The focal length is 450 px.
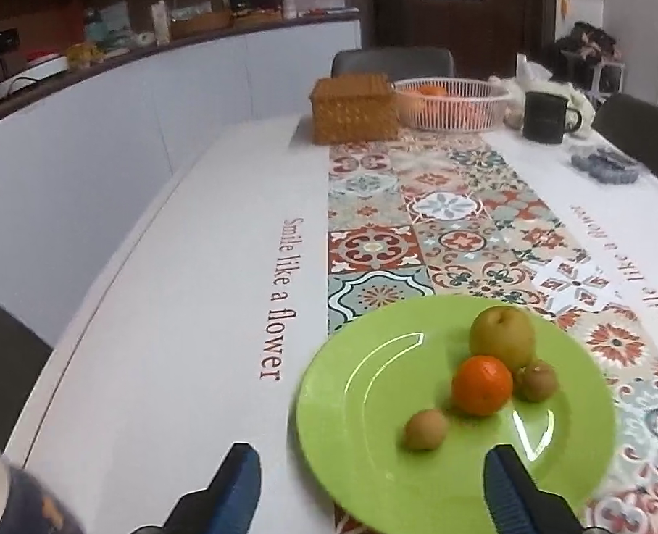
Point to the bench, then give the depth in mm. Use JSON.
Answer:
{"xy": [175, 310], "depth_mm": 433}

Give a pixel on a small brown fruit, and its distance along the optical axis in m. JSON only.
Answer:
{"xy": [426, 430], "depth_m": 0.252}

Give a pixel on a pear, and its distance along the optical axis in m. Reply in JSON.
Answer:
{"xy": [502, 338], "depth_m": 0.281}

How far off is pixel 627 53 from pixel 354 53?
1.39 metres

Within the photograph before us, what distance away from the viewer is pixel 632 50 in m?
1.54

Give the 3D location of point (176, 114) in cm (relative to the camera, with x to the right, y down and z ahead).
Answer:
(-67.1, -68.6, 180.5)

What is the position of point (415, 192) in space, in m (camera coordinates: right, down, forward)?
(0.117, -0.104, 0.601)

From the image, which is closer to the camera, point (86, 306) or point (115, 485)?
point (115, 485)

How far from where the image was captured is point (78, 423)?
1.041 ft

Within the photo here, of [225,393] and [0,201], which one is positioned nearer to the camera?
[225,393]

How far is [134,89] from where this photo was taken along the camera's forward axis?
153.8 cm

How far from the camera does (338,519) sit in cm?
23.2

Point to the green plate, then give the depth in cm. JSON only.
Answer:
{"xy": [370, 499], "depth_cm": 22.4}

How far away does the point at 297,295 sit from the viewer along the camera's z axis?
42.7cm

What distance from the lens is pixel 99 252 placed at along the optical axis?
1279mm

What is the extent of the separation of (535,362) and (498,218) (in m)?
0.28

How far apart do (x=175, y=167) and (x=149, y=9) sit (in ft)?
2.73

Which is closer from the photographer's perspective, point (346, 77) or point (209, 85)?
point (346, 77)

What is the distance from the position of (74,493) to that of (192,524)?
26.7 centimetres

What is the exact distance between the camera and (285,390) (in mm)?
326

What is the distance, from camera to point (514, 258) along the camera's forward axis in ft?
1.45

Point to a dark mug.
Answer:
(4, 524)
